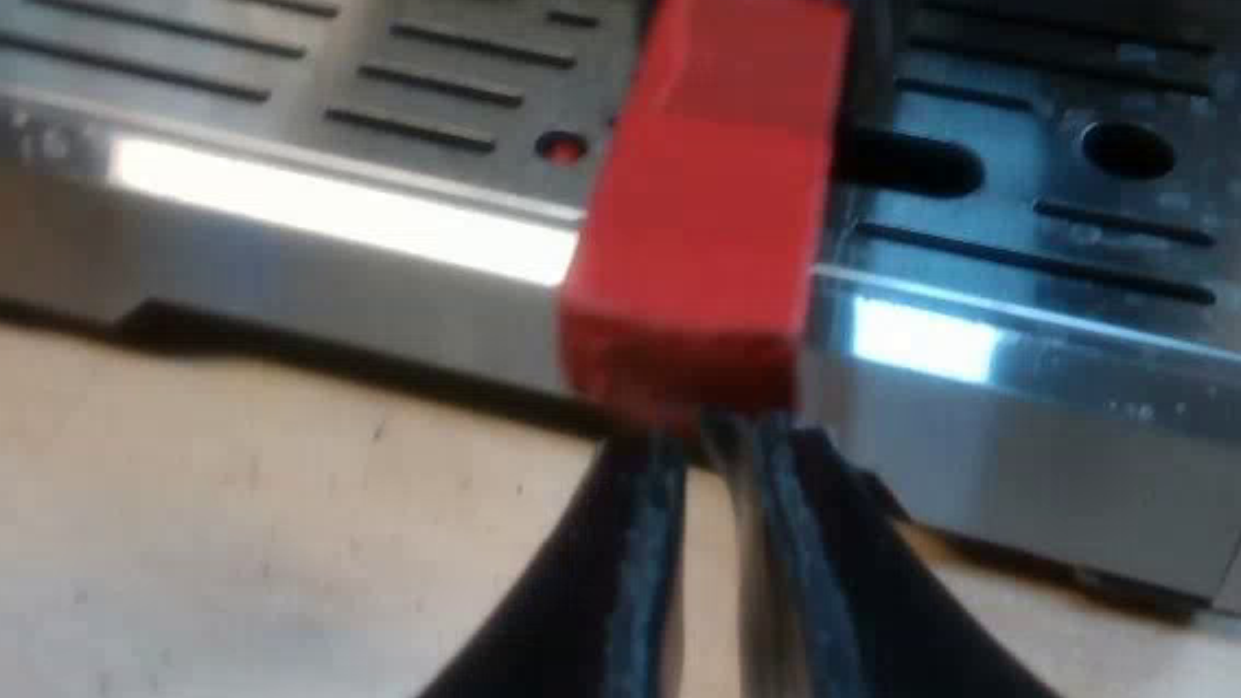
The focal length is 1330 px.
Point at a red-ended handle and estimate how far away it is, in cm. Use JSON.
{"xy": [686, 298], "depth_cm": 11.4}
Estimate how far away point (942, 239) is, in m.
0.26
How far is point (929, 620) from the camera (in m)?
0.08
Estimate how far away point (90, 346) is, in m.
0.30
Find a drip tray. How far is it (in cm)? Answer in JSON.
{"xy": [305, 79], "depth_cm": 28.2}
